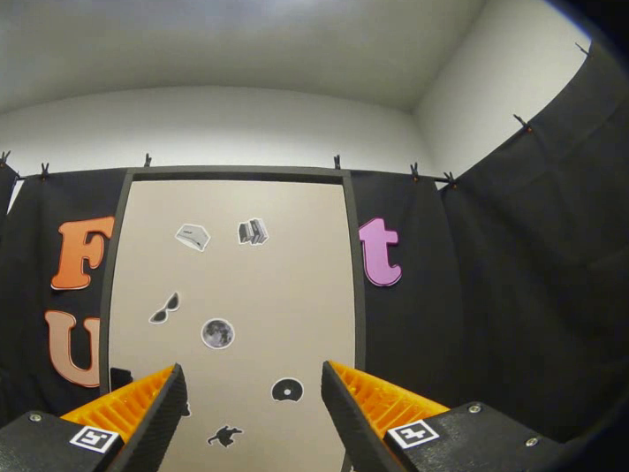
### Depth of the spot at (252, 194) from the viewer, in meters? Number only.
0.454

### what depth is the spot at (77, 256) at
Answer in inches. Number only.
30.2

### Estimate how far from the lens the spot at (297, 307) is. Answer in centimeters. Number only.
40.0

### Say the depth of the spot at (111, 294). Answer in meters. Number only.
0.347

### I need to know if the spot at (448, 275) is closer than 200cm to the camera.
yes

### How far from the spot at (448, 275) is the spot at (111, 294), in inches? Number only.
42.0

